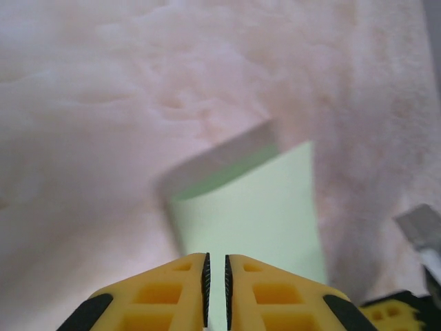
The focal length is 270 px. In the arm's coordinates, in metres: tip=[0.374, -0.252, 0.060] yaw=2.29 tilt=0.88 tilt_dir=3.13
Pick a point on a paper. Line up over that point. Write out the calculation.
Paper: pixel (262, 214)
Where the gripper would land: (157, 251)
Gap right in the image ≈ 0.071 m
Gap up in the image ≈ 0.017 m
Image right, in the arm's axes = (cos(yaw), sin(yaw)) = (cos(2.29), sin(2.29)) = (-0.659, 0.752)
Image up, in the arm's axes = (-sin(yaw), cos(yaw)) = (-0.752, -0.659)
Move = gap right * image right + gap up * image up = 0.071 * (-0.659, 0.752) + 0.017 * (-0.752, -0.659) = (-0.060, 0.042) m
New position = tip + move = (0.374, -0.252) + (-0.060, 0.042) = (0.314, -0.210) m
Distance to move = sqrt((-0.060)^2 + 0.042^2) = 0.073 m
Lined up to begin with (within 0.02 m)? 0.073 >= 0.02, so no
